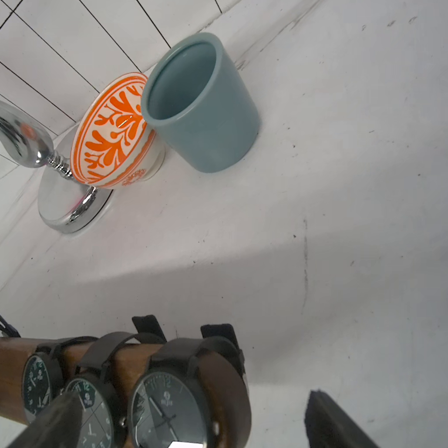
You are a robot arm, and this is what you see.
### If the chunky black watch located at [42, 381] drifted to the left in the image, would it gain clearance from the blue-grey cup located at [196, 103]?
yes

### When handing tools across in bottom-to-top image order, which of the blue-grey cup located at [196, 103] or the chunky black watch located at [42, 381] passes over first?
the chunky black watch

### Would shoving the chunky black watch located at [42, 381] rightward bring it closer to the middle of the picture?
yes

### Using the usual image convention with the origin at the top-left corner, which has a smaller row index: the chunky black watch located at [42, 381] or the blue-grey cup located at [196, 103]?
the blue-grey cup

